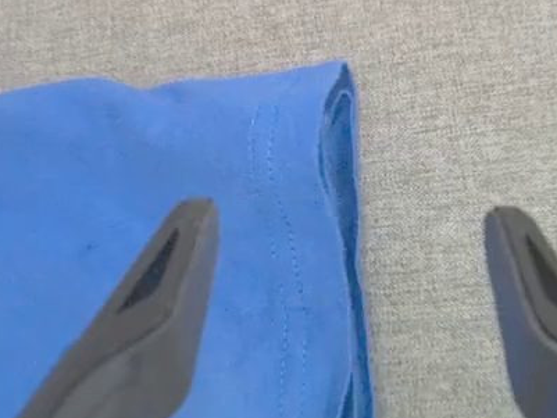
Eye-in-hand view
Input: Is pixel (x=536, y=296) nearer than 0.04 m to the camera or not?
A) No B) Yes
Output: A
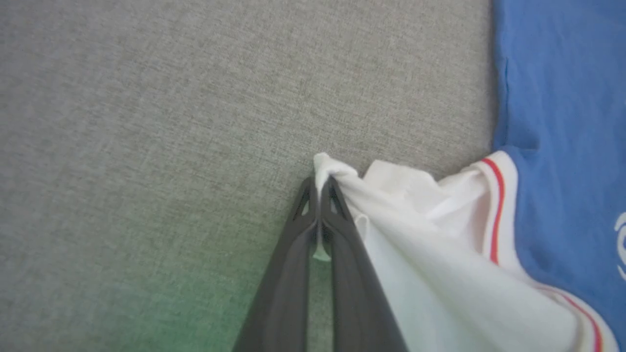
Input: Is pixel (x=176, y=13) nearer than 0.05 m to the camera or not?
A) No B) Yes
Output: A
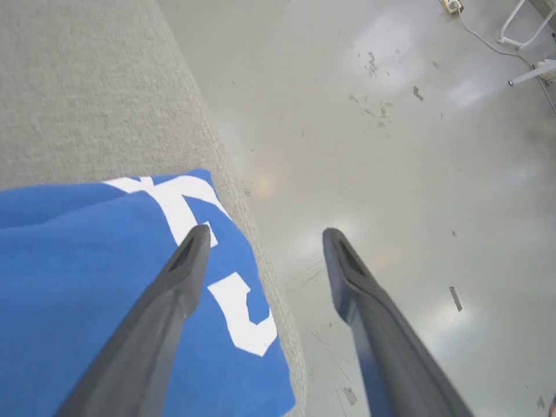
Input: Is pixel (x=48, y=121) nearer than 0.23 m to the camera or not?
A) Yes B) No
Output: A
